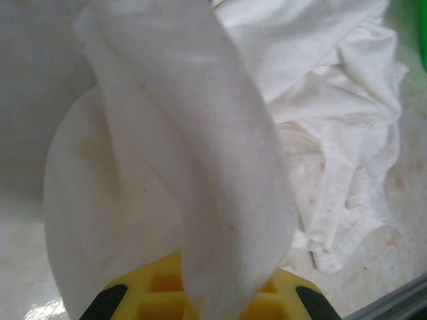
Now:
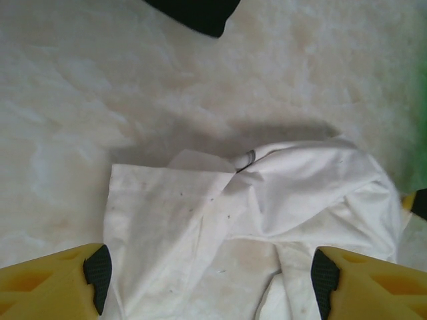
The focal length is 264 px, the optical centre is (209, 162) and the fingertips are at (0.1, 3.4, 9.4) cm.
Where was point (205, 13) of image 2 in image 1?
out of view
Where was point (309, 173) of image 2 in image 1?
[292, 15]
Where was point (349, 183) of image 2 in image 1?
[348, 14]
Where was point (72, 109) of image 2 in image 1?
out of view
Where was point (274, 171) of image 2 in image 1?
[242, 22]
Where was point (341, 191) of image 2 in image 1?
[339, 30]
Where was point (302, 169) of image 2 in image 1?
[281, 12]
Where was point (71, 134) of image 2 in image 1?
out of view
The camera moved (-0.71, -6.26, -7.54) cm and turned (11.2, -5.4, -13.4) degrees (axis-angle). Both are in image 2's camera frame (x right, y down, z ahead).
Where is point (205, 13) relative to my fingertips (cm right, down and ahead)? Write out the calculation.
Same point in image 1: out of view, so can't triangulate
Depth ≈ 25.3 cm
Right of the camera ≈ -0.3 cm
Down from the camera ≈ -14.5 cm
Offset = (right, down, depth) - fingertips = (-0.3, -14.5, 25.3) - (0.1, 3.4, 9.4) = (-0.4, -17.9, 15.9) cm
Would the fingertips close on that exact spot? no
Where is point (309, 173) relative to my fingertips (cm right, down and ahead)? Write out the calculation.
Same point in image 1: (292, 15)
Lens distortion: small
Without the rotation = (292, 15) rotated by (-11.2, 5.4, 13.4) degrees = (338, 96)
Disparity in y = 96 - 173 = -77 px
Pixels from centre = 96 - 162 = -66 px
Depth = (focal length * move down - pixels from centre * move ahead) / disparity = (264 * (-6.26) - (-66) * (-7.54)) / (-77) = (-1652.64 - 497.64) / (-77) = -2150.28 / (-77) = 27.9 cm
Right of the camera = (x - centre x) * depth / focal length = (309 - 209) * 27.9 / 264 = 10.6 cm
Down from the camera = (y - centre y) * depth / focal length = (173 - 162) * 27.9 / 264 = 1.2 cm
Offset = (right, down, depth) - fingertips = (10.6, 1.2, 27.9) - (0.1, 3.4, 9.4) = (10.5, -2.2, 18.5) cm
Would the fingertips close on that exact spot? no
